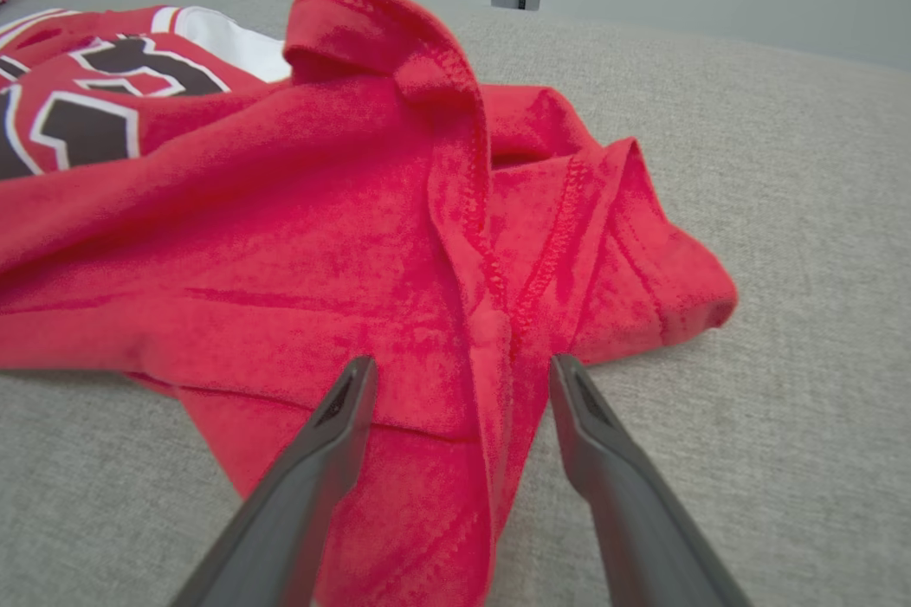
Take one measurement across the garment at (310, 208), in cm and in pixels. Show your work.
Actual size ≈ 11.9 cm
Edge pixels: (188, 411), (427, 14)
Size in the image = √((427 - 188)² + (411 - 14)²) = 463 px
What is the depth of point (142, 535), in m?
0.097
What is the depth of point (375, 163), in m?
0.123
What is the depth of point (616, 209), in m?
0.126
